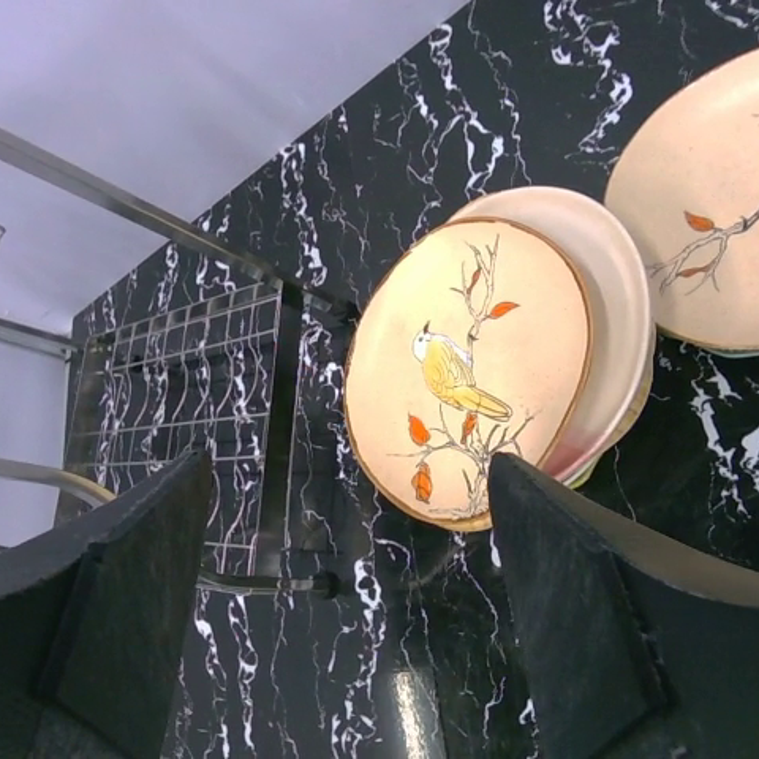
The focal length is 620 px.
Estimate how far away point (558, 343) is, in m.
0.352
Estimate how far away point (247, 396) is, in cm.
68.3
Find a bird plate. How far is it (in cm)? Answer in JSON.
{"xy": [467, 364], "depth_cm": 40.7}
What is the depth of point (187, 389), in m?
0.759
